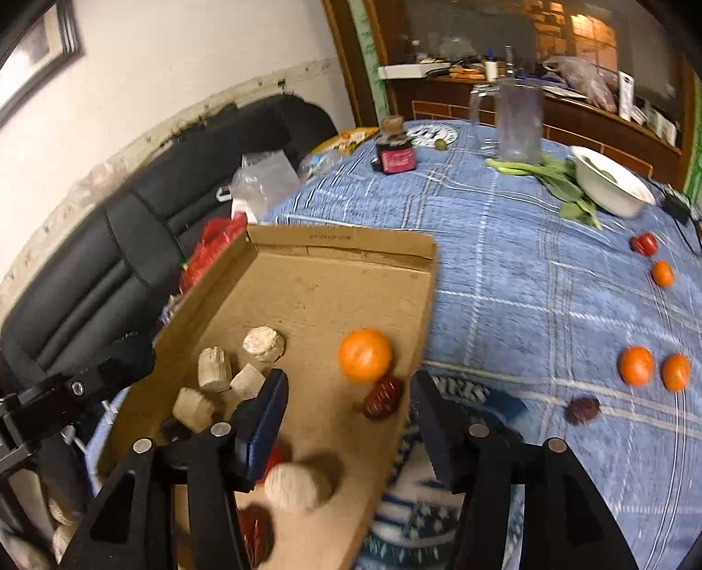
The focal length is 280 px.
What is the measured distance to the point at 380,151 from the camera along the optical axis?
383 millimetres

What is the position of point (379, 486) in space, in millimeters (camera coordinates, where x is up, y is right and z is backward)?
(-105, 15, -118)

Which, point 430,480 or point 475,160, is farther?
point 475,160

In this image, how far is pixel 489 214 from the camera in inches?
10.93

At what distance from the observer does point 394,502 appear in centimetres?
12.8

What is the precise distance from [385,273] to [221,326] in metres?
0.164

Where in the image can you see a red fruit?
(644,244)

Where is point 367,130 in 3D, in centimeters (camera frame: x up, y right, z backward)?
(73.7, 7.9, -118.6)

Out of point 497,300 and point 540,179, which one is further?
point 540,179

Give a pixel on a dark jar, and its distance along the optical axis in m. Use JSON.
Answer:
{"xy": [394, 148], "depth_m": 0.370}

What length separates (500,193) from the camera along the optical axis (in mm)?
316

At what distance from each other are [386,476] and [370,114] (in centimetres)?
157.8

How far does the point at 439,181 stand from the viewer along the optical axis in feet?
1.147

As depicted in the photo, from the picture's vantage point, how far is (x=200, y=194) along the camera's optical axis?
88.9 centimetres

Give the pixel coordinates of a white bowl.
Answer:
[613, 189]

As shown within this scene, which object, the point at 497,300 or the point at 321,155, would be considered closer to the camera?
the point at 497,300

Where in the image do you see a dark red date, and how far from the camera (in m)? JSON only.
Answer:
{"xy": [382, 397], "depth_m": 0.161}

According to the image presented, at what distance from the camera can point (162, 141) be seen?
873 mm

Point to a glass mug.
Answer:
[518,121]

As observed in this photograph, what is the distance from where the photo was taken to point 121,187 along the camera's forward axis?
735 millimetres

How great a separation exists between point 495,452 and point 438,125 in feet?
2.076

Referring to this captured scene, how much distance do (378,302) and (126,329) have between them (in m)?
0.976

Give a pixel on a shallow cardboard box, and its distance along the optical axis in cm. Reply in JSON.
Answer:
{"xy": [343, 246], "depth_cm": 26.4}
